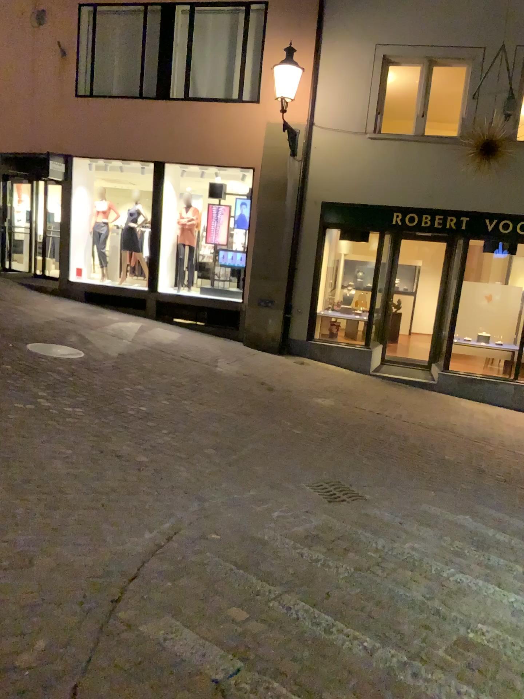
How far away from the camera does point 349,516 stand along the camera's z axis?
4.23 meters

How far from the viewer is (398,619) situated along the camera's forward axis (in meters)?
2.76

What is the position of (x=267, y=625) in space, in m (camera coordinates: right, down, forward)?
(0.03, 1.21, 2.49)

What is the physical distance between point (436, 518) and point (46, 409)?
3332 mm

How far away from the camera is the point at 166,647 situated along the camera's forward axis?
86.7 inches

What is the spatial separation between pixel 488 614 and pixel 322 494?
69.9 inches

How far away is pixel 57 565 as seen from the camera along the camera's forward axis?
2721 millimetres

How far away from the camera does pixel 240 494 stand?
4273mm

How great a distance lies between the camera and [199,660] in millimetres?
2131

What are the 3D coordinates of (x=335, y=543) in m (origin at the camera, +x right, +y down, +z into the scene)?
(0.47, 1.26, 3.65)

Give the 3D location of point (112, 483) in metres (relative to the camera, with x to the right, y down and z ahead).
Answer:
(-1.00, 0.95, 3.89)

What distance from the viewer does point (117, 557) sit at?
2.92 m

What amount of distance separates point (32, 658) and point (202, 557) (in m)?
1.15

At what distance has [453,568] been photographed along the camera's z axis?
11.8ft

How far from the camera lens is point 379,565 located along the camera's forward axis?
341 cm
